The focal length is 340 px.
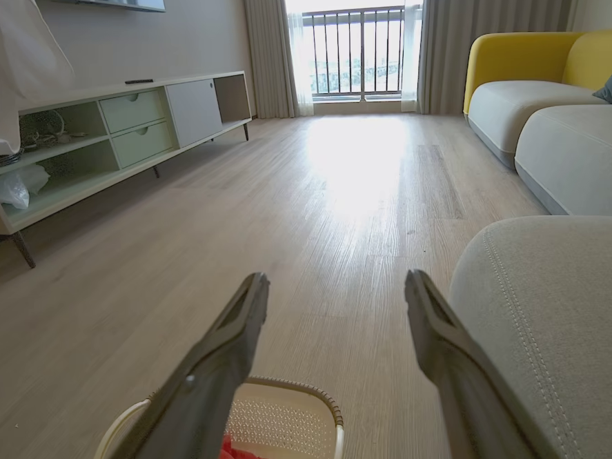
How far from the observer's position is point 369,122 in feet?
9.77

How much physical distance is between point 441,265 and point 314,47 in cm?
317.5

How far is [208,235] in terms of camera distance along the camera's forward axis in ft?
4.29

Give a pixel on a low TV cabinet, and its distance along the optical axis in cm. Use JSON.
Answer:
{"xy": [119, 130], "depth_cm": 146.7}

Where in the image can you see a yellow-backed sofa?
(583, 102)

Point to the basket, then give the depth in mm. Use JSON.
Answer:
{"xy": [299, 420], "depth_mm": 488}

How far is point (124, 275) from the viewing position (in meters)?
1.11

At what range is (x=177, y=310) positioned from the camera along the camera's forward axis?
92.6 cm

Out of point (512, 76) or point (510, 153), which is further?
point (512, 76)

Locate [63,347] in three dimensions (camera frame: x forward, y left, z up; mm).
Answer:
(854, 579, -283)

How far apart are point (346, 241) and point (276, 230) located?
0.28 meters

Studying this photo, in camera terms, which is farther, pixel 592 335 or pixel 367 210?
pixel 367 210

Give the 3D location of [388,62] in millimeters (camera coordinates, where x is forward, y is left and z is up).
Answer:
(3395, -838, 1692)

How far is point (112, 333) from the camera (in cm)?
87.8

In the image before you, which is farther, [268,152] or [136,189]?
[268,152]

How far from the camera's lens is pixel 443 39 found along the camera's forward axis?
120.52 inches

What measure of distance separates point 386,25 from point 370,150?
185.1cm

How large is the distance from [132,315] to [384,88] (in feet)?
10.98

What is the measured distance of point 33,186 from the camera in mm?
1251

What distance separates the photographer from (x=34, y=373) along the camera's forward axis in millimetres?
785
